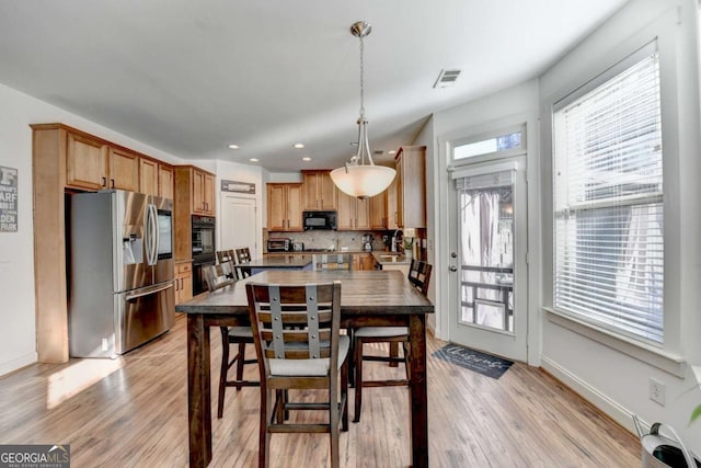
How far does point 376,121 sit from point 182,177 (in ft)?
10.2

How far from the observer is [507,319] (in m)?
3.03

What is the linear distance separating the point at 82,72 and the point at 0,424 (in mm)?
2606

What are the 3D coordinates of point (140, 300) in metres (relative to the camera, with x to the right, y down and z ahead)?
(-2.28, 0.73, 3.34)

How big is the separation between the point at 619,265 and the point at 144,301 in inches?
169

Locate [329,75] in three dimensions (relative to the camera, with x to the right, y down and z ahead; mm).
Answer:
(-183, -1361, 2635)

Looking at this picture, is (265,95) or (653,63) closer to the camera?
(653,63)

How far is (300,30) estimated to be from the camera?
2041 mm

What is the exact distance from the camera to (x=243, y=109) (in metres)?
3.33

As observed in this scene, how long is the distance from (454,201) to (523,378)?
1.79 m

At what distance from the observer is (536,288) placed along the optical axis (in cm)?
283

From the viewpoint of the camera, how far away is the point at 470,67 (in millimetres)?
2541

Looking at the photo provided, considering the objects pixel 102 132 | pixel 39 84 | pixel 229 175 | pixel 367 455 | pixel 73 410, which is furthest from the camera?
pixel 229 175

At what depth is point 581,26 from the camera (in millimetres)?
2098

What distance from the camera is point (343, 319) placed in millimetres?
1601

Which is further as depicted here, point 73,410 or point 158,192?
point 158,192

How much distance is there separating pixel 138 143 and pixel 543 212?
17.0 feet

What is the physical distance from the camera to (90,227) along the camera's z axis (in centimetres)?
308

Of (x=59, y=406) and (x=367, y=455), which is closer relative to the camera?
(x=367, y=455)

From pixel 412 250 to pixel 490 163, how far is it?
80.7 inches

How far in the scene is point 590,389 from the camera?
2201mm

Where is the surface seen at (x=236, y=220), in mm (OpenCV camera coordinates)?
(-2112, -243, 5676)

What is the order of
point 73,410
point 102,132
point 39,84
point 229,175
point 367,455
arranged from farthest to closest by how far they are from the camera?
point 229,175, point 102,132, point 39,84, point 73,410, point 367,455
